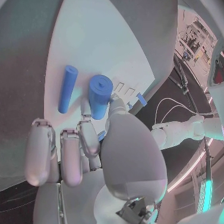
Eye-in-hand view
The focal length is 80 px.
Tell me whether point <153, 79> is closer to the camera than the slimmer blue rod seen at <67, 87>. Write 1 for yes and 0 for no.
0

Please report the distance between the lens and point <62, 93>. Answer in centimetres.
7.7 centimetres

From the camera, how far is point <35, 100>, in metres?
0.069 metres

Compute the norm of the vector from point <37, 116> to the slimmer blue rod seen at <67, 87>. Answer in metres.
0.063 metres

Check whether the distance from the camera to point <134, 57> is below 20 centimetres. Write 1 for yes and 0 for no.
1

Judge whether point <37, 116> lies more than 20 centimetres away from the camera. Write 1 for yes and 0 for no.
0

